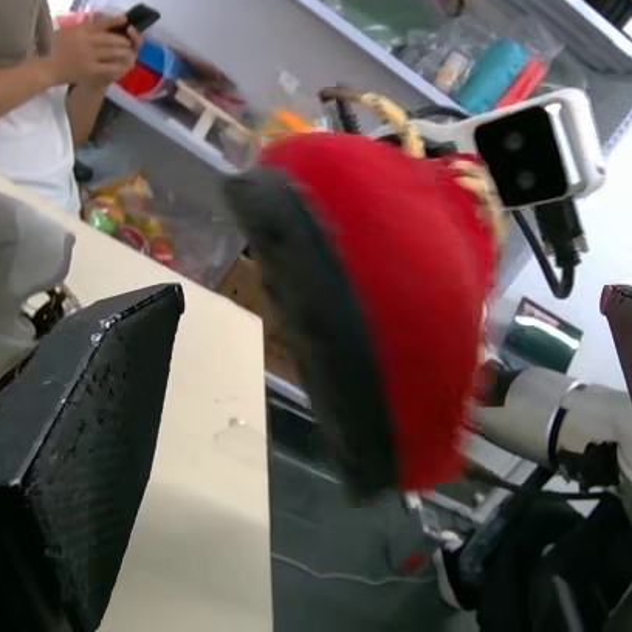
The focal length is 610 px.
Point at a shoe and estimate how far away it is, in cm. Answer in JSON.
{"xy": [383, 307], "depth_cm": 10.6}
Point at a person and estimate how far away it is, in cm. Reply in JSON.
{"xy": [28, 89], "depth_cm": 96.6}
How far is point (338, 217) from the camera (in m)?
0.110
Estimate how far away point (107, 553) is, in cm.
7.4
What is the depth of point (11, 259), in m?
0.239
